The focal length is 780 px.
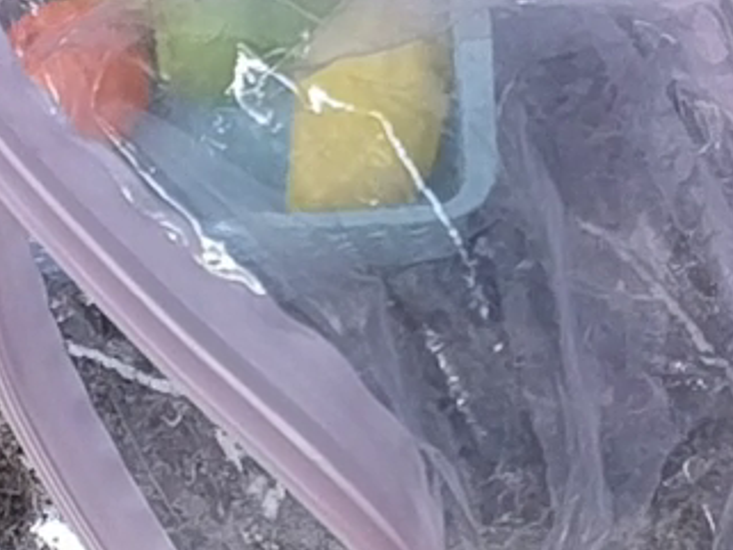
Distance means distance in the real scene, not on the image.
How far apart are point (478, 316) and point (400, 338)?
0.033 meters

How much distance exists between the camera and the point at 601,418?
0.302 metres

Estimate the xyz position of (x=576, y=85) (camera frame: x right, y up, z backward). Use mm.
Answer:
(93, 83, -330)

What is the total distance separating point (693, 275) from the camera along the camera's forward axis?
0.309m

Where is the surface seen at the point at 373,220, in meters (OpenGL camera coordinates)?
(0.002, 0.020, -0.280)

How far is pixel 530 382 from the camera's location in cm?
31.0

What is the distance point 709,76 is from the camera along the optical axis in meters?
0.328

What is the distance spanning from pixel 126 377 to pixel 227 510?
73 mm

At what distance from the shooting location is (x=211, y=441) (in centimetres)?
32.5

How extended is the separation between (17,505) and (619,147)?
12.51 inches

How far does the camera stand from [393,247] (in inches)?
11.92

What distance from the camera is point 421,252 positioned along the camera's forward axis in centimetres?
31.2

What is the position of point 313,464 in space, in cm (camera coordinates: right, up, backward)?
(-0.6, -2.3, -9.2)

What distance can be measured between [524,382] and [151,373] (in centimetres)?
15.9

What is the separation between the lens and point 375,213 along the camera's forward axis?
280mm

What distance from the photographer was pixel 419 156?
0.932 feet

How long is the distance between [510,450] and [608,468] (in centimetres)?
4.0

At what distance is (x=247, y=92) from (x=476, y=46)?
0.303 ft
